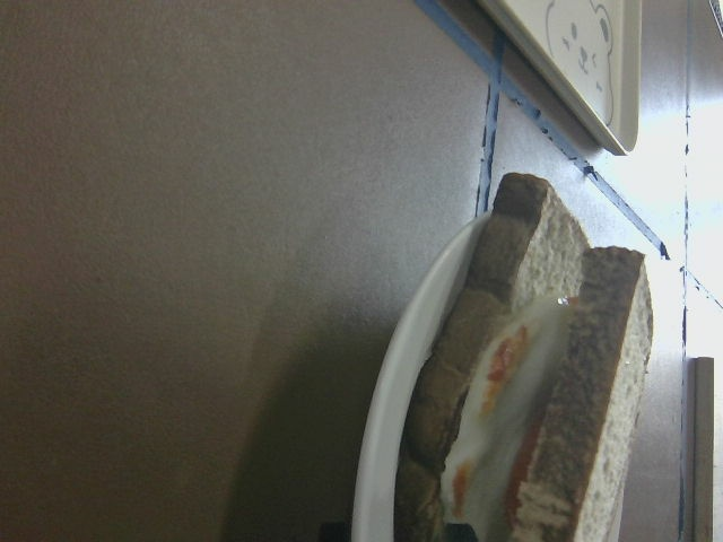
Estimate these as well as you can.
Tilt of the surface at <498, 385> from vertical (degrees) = 50
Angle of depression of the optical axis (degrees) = 43
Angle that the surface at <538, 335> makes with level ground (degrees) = 54
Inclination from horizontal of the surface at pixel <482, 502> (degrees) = 72
